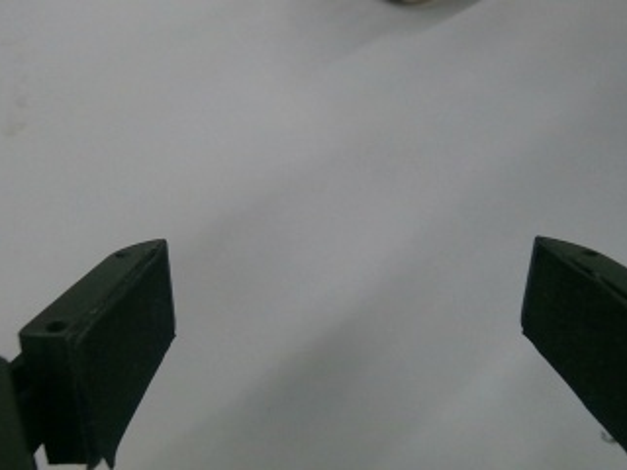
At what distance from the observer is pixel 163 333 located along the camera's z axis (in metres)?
0.09

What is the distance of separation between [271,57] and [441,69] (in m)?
0.10

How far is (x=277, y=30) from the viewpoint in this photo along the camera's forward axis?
25.7 centimetres

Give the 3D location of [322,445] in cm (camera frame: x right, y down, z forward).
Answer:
(0.3, 6.7, 13.5)

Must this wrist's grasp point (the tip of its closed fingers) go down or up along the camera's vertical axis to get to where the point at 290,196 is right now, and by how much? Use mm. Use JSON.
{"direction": "up", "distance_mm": 23}

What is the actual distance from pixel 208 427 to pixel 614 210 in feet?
0.57

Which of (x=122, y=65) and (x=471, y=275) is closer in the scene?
(x=471, y=275)

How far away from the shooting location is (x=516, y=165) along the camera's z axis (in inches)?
7.40

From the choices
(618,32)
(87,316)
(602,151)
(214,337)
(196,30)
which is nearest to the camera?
(87,316)

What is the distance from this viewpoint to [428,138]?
20.0cm

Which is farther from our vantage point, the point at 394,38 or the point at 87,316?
the point at 394,38

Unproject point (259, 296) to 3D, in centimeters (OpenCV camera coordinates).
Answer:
(-2.1, 2.4, 16.4)

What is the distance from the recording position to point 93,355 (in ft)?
0.21

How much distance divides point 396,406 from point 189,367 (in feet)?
0.24

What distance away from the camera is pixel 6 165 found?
0.21 m

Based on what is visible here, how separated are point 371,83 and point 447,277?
11.6cm

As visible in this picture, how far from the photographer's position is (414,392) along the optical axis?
0.462 ft

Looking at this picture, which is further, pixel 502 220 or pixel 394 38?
pixel 394 38

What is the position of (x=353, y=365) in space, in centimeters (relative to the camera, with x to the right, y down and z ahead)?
(1.4, 4.5, 14.7)

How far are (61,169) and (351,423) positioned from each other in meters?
0.18

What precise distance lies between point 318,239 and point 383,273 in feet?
0.10

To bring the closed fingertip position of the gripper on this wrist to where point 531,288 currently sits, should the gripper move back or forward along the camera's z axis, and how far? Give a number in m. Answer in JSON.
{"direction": "back", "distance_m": 0.017}

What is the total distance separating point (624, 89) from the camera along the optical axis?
0.21 m

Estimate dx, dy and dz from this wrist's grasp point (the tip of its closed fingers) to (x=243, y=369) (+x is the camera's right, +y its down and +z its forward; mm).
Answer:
(-32, 41, 37)

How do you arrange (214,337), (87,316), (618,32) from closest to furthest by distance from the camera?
(87,316) < (214,337) < (618,32)

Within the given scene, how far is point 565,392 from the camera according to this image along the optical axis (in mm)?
138

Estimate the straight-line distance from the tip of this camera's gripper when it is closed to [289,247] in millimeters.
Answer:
64
